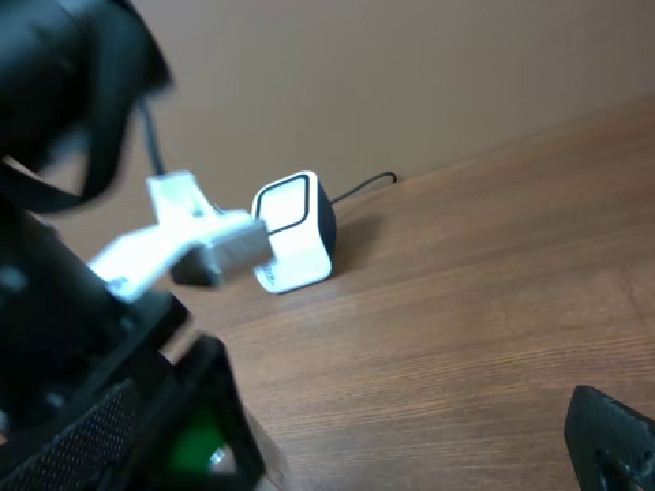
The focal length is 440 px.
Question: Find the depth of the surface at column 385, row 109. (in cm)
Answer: 57.1

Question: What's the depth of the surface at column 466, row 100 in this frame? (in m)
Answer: 0.544

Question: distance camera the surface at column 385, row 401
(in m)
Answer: 0.311

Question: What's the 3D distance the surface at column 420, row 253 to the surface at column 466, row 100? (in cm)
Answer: 22.8

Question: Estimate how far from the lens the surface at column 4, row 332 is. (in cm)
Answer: 14.3

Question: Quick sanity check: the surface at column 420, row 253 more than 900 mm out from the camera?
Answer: No.

